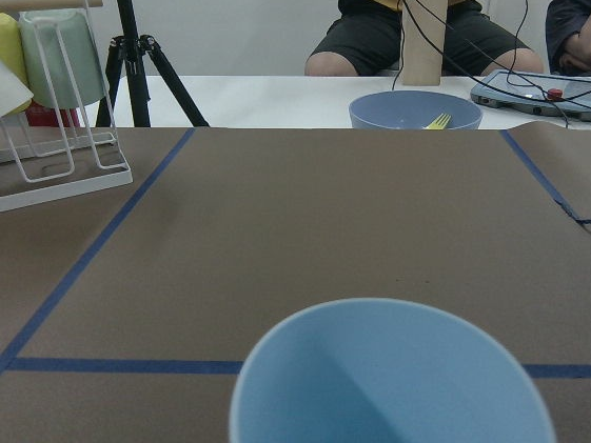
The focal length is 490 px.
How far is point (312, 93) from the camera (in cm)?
114.5
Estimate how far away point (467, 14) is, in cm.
150.7
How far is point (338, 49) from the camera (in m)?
1.348
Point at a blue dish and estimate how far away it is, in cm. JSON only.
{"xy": [392, 108], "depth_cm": 80.1}
